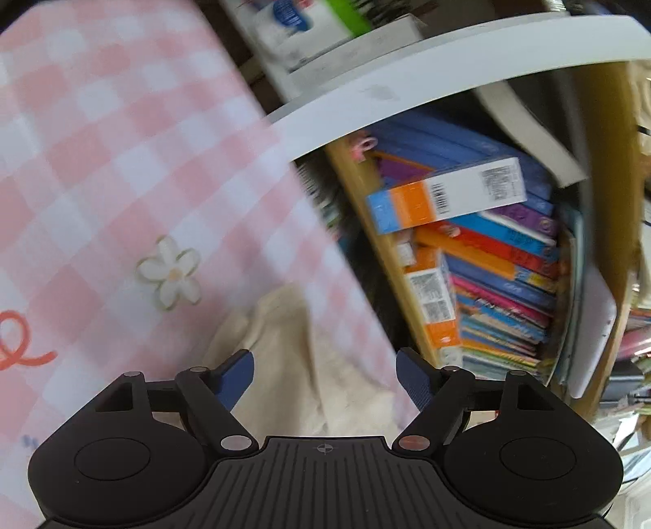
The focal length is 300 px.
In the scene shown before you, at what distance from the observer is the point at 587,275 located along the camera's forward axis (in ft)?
0.876

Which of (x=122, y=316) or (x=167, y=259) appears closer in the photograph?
(x=122, y=316)

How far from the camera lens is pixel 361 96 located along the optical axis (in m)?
0.208

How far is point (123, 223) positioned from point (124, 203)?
0.036 feet

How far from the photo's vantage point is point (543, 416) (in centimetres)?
5.9

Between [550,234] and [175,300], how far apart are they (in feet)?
1.287

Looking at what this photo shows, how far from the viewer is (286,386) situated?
0.614 ft

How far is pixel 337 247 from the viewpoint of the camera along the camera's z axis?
290mm

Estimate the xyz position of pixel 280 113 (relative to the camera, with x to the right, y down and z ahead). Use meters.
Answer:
(-0.041, -0.149, 0.241)

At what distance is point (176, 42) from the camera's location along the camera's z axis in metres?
0.153

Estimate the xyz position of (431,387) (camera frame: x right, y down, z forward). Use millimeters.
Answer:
(38, 39, 100)

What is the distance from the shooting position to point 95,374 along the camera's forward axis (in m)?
0.097

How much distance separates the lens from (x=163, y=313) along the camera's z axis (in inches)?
5.24

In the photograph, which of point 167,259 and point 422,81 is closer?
point 167,259

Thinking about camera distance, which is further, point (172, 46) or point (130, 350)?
point (172, 46)

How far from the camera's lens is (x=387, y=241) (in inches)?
11.74

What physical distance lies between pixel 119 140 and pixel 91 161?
21 mm

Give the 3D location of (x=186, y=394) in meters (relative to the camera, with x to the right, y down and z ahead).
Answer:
(-0.041, 0.034, 0.078)

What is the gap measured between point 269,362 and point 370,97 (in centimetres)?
20.7

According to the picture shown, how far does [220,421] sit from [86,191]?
0.120 m

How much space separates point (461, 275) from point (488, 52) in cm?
27.6

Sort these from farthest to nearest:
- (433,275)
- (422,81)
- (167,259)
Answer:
(433,275) > (422,81) > (167,259)

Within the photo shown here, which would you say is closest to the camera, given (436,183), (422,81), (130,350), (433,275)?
(130,350)
